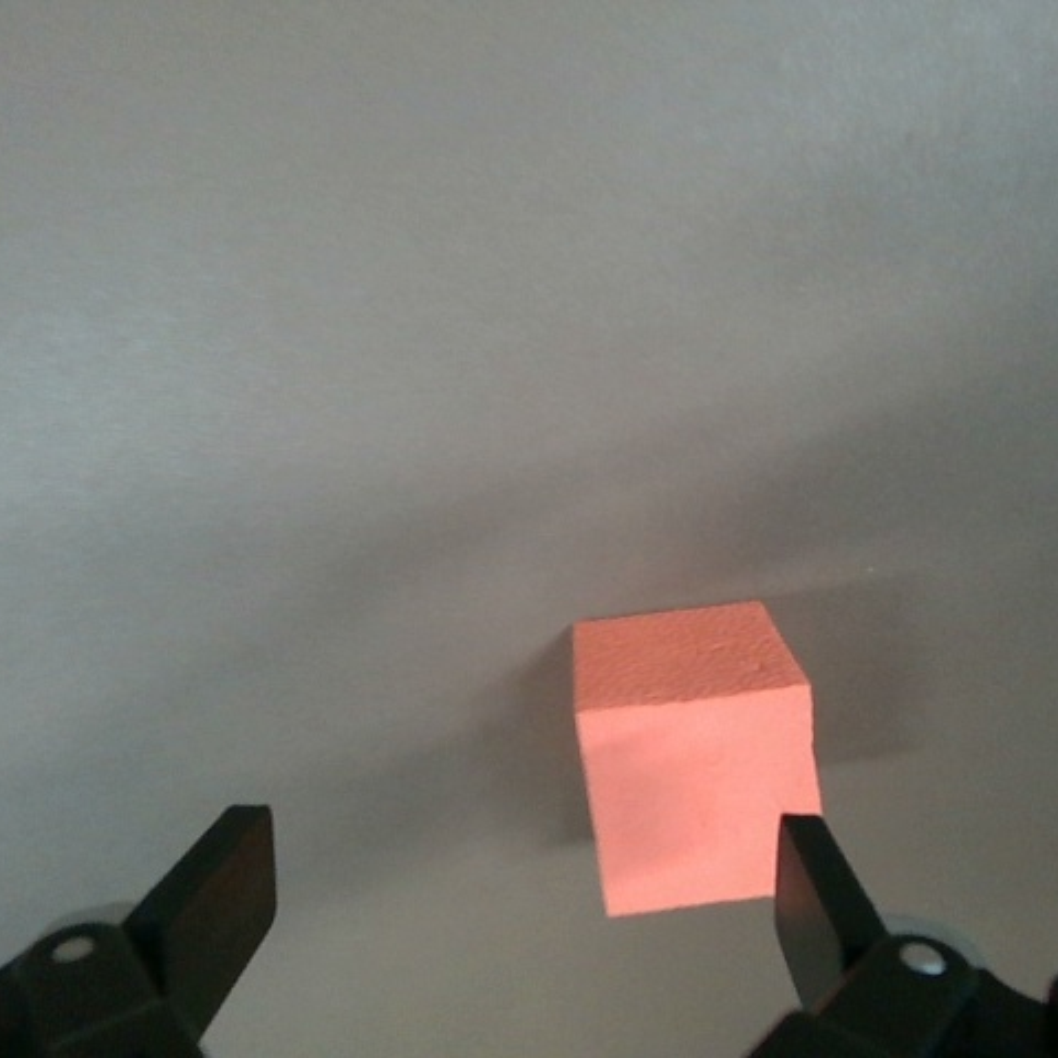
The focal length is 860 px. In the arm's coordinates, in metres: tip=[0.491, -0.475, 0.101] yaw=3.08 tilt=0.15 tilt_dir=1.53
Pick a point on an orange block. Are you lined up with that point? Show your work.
Orange block: at (693, 699)
Spot straight below the gripper: (545, 657)
Error right in the image ~ 0.038 m
Error up in the image ~ 0.010 m (measured in the arm's xy plane; from this camera angle, the point appears below the landing spot)
Image right, in the arm's axes = (cos(yaw), sin(yaw)) = (cos(3.08), sin(3.08)) = (-0.998, 0.062)
Image up, in the arm's axes = (-sin(yaw), cos(yaw)) = (-0.062, -0.998)
Move = error right * image right + error up * image up = 0.038 * (-0.998, 0.062) + 0.010 * (-0.062, -0.998) = (-0.039, -0.008) m
Goal = tip + move = (0.491, -0.475) + (-0.039, -0.008) = (0.452, -0.483) m
Distance to move = sqrt((-0.039)**2 + (-0.008)**2) = 0.040 m
Lined up (within 0.02 m)? 0.040 >= 0.02, so no
